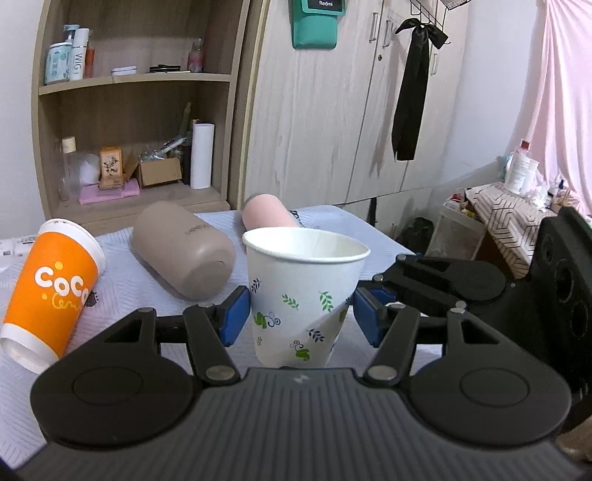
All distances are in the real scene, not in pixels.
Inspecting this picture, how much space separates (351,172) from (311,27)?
48.6 cm

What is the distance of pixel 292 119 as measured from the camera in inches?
26.28

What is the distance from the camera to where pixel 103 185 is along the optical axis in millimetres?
583

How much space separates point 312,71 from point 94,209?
25.39 inches

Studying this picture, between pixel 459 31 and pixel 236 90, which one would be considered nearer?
pixel 236 90

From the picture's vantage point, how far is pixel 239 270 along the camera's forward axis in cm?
32.2

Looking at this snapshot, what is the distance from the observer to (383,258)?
40.7 centimetres

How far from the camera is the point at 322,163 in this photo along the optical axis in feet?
2.616

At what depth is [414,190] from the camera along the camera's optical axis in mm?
1262

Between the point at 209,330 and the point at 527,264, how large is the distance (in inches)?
30.55

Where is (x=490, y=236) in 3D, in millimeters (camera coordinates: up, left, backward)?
(-27, -601, -719)

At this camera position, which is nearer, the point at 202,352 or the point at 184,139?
the point at 202,352

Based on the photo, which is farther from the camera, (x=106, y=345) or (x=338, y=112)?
(x=338, y=112)

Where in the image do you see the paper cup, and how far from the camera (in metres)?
(302, 296), 0.121 metres

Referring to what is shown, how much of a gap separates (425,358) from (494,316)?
134mm

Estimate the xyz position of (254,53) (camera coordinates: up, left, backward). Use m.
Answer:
(0.396, 0.102, -0.532)

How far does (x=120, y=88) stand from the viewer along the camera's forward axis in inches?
24.50

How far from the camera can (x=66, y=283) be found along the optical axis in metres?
0.171

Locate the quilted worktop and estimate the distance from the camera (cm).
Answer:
(122, 296), 24.3 cm
